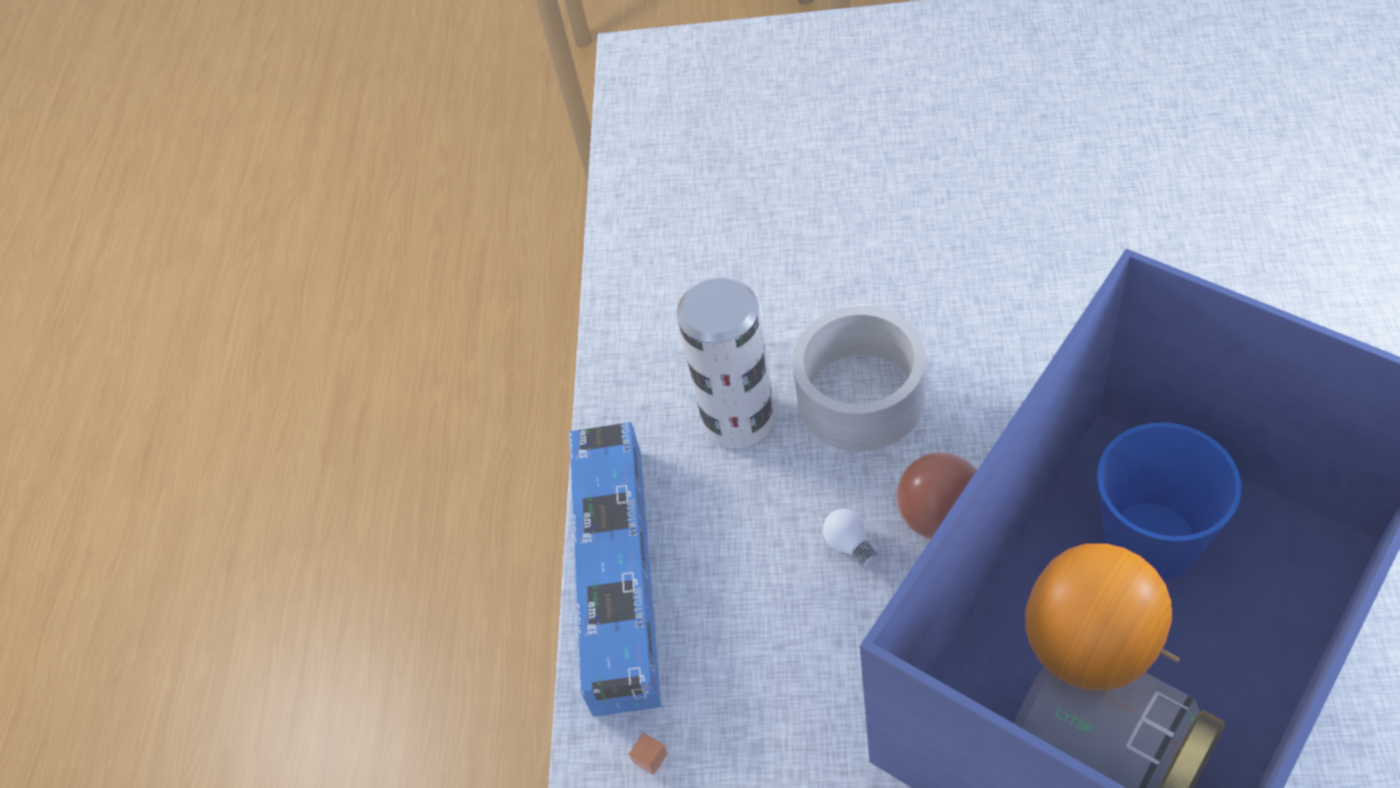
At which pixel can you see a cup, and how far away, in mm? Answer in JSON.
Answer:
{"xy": [1166, 494], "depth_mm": 884}

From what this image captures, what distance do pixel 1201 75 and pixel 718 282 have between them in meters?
0.50

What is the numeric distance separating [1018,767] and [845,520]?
0.797 feet

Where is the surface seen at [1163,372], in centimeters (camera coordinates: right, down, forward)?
(29.5, -1.4, 86.8)

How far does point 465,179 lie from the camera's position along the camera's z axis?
2153 millimetres

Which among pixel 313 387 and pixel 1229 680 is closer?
pixel 1229 680

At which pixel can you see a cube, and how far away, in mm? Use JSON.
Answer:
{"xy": [648, 753], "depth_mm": 833}

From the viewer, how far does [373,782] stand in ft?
5.26

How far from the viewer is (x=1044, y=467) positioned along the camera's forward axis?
865 millimetres

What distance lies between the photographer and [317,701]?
1.67 m

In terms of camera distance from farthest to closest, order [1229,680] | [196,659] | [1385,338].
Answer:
[196,659]
[1385,338]
[1229,680]

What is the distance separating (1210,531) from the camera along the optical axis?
0.80m

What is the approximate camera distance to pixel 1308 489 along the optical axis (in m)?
0.87

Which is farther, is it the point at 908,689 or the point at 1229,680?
the point at 1229,680

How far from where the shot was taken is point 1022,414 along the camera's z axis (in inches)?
29.71

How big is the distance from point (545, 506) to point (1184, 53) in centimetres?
99.1

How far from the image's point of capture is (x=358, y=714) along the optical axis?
1.66m

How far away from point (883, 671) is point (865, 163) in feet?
1.73

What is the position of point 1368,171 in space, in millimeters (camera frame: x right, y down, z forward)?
(507, -169, 1036)
